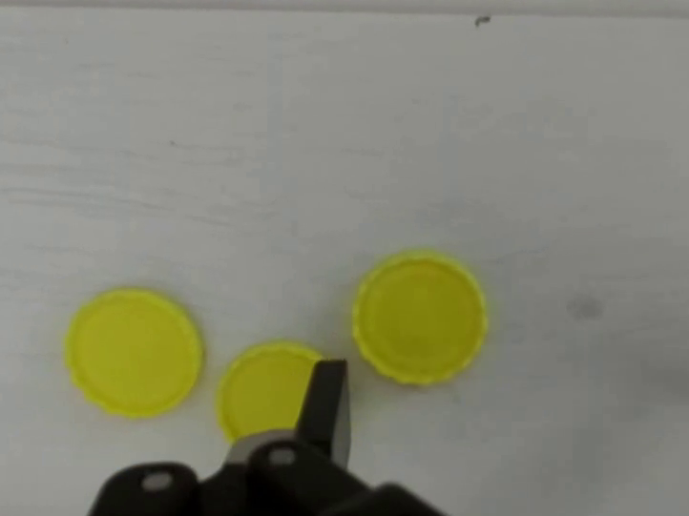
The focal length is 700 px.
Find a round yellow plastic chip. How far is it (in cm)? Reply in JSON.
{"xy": [135, 350], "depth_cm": 16.7}
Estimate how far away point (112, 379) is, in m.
0.169
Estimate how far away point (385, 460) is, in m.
0.178
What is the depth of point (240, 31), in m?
0.152
